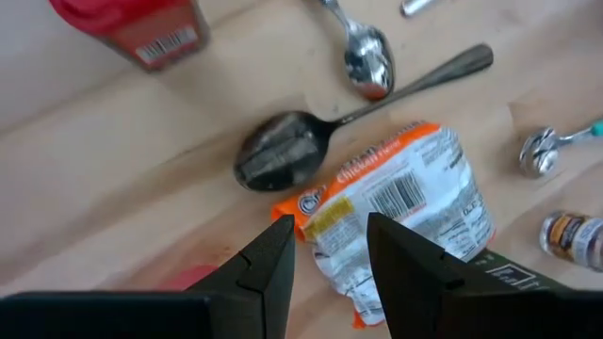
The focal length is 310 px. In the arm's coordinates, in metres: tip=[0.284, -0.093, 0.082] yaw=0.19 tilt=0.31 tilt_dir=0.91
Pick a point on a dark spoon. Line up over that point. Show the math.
Dark spoon: pixel (283, 154)
Going straight down, the gripper lands at: (291, 185)
Error right in the picture ≈ -0.006 m
Error up in the picture ≈ 0.020 m
Picture right, in the arm's axes = (cos(yaw), sin(yaw)) = (cos(0.19), sin(0.19)) = (0.982, 0.189)
Picture up, in the arm's axes = (-sin(yaw), cos(yaw)) = (-0.189, 0.982)
Move = error right * picture right + error up * picture up = -0.006 * (0.982, 0.189) + 0.020 * (-0.189, 0.982) = (-0.010, 0.019) m
New position = tip + move = (0.284, -0.093) + (-0.010, 0.019) = (0.274, -0.074) m
Length of the move = sqrt((-0.010)^2 + 0.019^2) = 0.021 m
Already lined up (within 0.02 m)? 0.021 >= 0.02, so no
